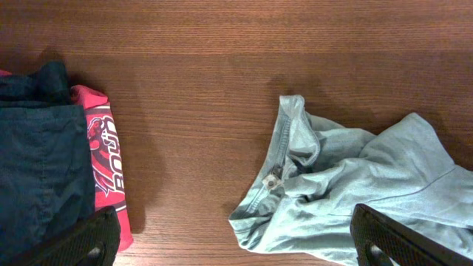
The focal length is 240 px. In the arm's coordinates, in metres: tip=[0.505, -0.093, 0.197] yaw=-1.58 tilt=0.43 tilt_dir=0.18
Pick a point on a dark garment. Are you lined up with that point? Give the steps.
Dark garment: pixel (46, 177)
Spot straight below the gripper: (250, 154)
Offset right in the picture ≈ -0.210 m
Offset up in the picture ≈ -0.021 m
Picture right, in the arm's axes = (cos(yaw), sin(yaw)) = (cos(-1.58), sin(-1.58)) = (-0.009, -1.000)
Picture up, in the arm's axes = (-sin(yaw), cos(yaw)) = (1.000, -0.009)
Move = offset right × picture right + offset up × picture up = -0.210 × (-0.009, -1.000) + (-0.021) × (1.000, -0.009) = (-0.019, 0.210) m
New position = tip + move = (0.505, -0.093) + (-0.019, 0.210) = (0.486, 0.117) m
Distance to move = √((-0.019)² + 0.210²) = 0.211 m
Lined up (within 0.02 m)? 0.211 ≥ 0.02, so no
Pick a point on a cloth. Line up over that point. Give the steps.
Cloth: pixel (102, 136)
Spot straight below the gripper: (250, 154)
Offset right in the picture ≈ -0.173 m
Offset up in the picture ≈ 0.021 m
Picture right, in the arm's axes = (cos(yaw), sin(yaw)) = (cos(-1.58), sin(-1.58)) = (-0.009, -1.000)
Picture up, in the arm's axes = (-sin(yaw), cos(yaw)) = (1.000, -0.009)
Move = offset right × picture right + offset up × picture up = -0.173 × (-0.009, -1.000) + 0.021 × (1.000, -0.009) = (0.023, 0.173) m
New position = tip + move = (0.505, -0.093) + (0.023, 0.173) = (0.528, 0.080) m
Distance to move = √(0.023² + 0.173²) = 0.175 m
Lined up before the move (within 0.02 m)? 0.175 ≥ 0.02, so no
